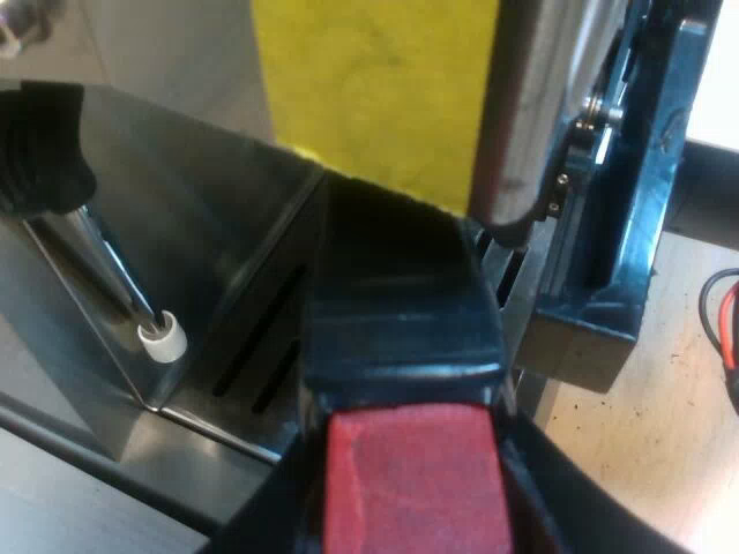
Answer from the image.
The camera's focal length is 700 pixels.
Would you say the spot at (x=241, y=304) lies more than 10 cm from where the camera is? Yes.
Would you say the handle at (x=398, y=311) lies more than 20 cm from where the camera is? No.
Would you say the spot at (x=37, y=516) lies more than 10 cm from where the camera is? Yes.
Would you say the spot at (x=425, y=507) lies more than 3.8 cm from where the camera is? Yes.
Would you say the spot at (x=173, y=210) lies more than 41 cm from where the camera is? No.
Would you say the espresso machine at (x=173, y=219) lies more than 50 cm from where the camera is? No.
